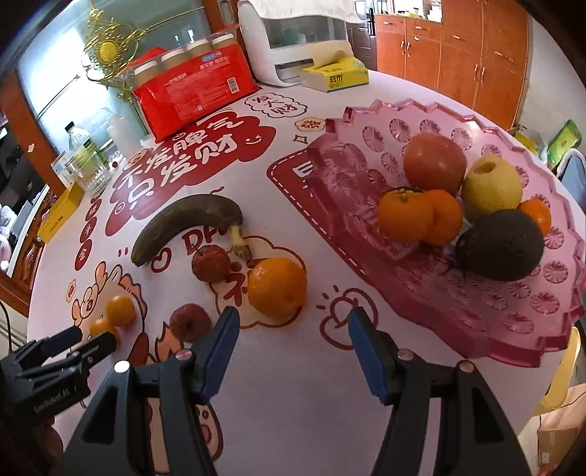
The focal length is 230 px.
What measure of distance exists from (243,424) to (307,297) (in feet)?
0.351

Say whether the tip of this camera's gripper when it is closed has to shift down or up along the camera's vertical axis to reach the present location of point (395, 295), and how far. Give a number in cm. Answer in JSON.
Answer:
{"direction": "up", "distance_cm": 1.8}

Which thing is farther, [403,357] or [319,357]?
[319,357]

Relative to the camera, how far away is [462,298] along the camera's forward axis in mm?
116

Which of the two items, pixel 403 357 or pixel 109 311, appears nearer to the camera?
pixel 403 357

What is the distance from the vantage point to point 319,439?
0.351ft

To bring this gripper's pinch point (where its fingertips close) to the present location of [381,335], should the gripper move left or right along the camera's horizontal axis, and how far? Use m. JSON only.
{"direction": "right", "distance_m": 0.037}

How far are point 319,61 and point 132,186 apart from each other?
46.6 centimetres

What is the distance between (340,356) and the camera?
0.450 feet

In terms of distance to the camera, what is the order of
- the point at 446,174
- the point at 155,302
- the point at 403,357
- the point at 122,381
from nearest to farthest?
the point at 122,381 < the point at 403,357 < the point at 446,174 < the point at 155,302

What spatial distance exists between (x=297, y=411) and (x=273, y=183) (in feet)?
0.720

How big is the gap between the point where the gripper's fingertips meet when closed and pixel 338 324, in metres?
0.039

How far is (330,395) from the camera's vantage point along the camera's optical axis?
0.406ft

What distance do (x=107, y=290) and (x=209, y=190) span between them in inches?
7.14

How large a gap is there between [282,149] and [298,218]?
130mm

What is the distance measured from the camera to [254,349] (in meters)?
0.148

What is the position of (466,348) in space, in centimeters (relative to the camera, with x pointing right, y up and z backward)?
(7.1, -4.0, -6.5)

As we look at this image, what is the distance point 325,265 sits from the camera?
17.6cm

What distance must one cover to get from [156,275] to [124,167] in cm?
39.0

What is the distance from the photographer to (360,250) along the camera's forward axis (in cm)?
10.0

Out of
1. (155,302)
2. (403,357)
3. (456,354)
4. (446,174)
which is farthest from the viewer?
(155,302)

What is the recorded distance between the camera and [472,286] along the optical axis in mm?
131

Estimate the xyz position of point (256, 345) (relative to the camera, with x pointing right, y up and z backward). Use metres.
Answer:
(-0.027, -0.068, -0.150)

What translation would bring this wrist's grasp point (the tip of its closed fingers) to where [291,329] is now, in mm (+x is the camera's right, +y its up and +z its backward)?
(-3, -19, -24)

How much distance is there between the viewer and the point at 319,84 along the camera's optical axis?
389 mm

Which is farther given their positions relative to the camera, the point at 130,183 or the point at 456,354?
the point at 130,183

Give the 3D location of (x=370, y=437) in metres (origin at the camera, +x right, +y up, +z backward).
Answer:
(0.050, -0.121, -0.102)
